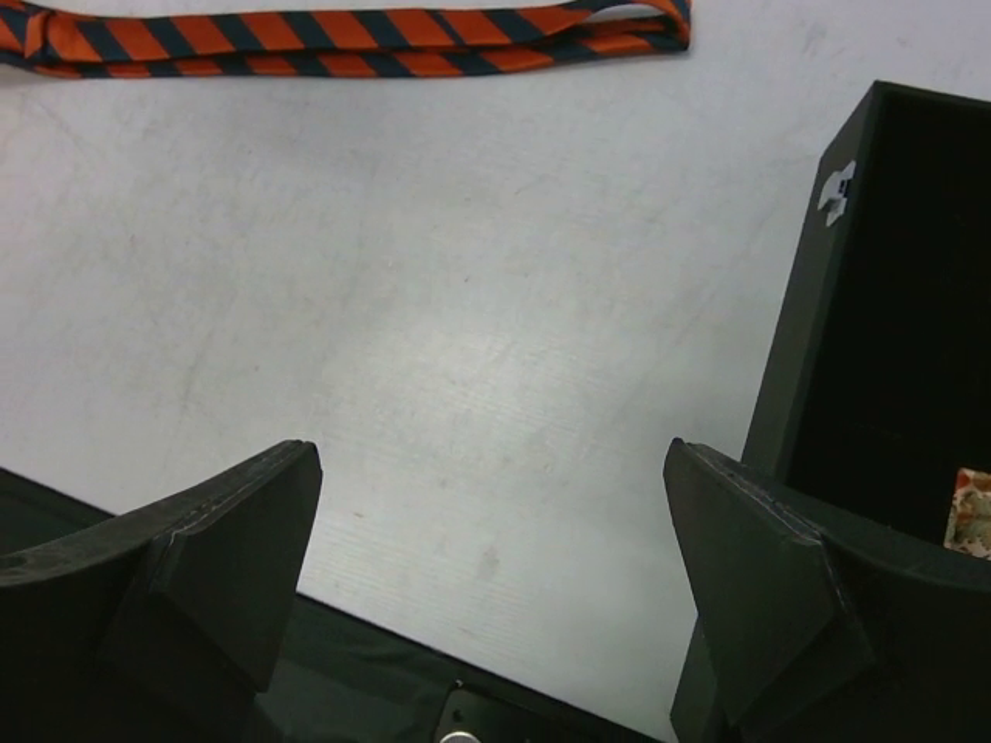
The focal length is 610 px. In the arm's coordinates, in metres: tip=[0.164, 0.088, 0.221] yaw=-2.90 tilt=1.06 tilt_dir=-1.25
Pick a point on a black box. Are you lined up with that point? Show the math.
Black box: at (821, 310)
Where the gripper would land if lowered vertically: (536, 467)
Offset right in the picture ≈ 0.142 m
Offset up in the picture ≈ 0.073 m
Picture right, in the arm's axes = (cos(yaw), sin(yaw)) = (cos(-2.90), sin(-2.90)) = (-0.971, -0.239)
Picture up, in the arm's axes = (-sin(yaw), cos(yaw)) = (0.239, -0.971)
Move = offset right * picture right + offset up * picture up = 0.142 * (-0.971, -0.239) + 0.073 * (0.239, -0.971) = (-0.120, -0.105) m
New position = tip + move = (0.164, 0.088) + (-0.120, -0.105) = (0.044, -0.017) m
Length of the move = sqrt((-0.120)^2 + (-0.105)^2) = 0.159 m
Lined up (within 0.02 m)? 0.159 >= 0.02, so no
